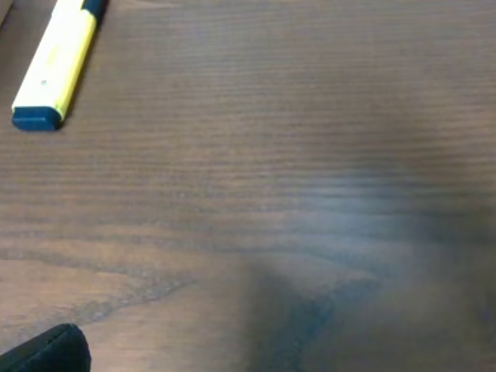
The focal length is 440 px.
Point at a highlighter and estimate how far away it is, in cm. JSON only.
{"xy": [60, 49], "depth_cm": 24.6}
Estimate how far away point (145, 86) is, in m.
0.245
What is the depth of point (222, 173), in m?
0.216
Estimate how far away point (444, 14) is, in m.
0.262
